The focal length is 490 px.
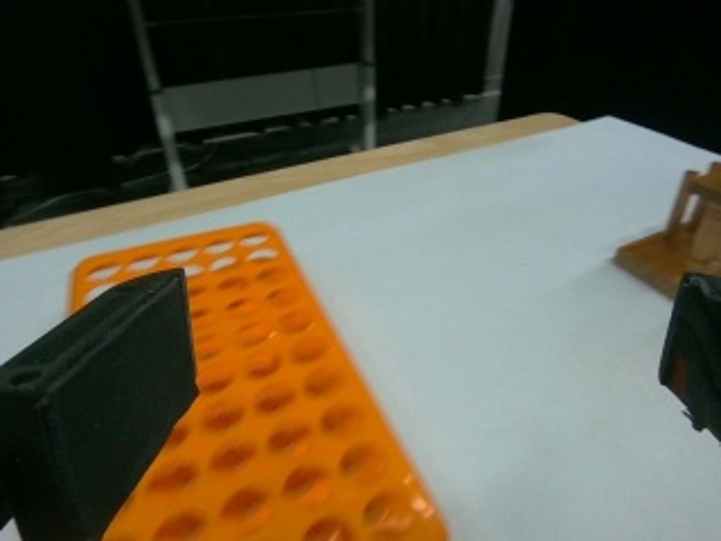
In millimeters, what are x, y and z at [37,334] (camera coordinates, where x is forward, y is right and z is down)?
(324, -209, 42)

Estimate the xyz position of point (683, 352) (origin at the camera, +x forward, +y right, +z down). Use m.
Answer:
(0.082, 0.056, 0.014)

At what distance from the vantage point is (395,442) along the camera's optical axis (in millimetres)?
196

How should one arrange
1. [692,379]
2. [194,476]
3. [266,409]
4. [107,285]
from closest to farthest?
[692,379] < [194,476] < [266,409] < [107,285]

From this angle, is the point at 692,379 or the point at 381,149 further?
the point at 381,149

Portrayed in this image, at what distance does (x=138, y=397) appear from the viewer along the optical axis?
74 mm

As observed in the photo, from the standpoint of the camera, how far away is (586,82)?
4.197 feet

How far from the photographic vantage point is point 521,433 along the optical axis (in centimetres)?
25.3

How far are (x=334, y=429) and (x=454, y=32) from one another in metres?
2.598

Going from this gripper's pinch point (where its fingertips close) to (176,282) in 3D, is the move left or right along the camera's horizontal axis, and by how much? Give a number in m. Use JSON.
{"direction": "left", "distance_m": 0.045}

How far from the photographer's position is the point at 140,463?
75 mm

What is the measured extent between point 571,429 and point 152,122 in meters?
2.139

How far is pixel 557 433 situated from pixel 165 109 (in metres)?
1.683

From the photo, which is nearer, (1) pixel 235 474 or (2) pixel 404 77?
(1) pixel 235 474

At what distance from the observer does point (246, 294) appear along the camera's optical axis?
0.276 m

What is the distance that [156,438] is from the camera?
7.9 cm

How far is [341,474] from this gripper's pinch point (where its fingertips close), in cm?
10.3

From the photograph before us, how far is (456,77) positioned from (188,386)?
2.749m

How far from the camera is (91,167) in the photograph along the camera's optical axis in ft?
5.342

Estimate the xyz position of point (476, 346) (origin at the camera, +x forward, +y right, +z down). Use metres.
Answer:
(0.306, 0.073, 0.048)

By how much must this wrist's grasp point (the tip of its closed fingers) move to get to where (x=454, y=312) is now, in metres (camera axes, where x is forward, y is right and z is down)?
(0.220, 0.050, 0.021)

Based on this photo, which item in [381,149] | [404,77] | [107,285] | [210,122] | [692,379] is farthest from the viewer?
[404,77]

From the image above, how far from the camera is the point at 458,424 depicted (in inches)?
10.18

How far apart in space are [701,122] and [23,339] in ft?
4.062

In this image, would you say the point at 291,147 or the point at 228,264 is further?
the point at 291,147

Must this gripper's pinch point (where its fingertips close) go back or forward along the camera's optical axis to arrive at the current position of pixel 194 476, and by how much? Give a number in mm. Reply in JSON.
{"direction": "forward", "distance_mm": 74}
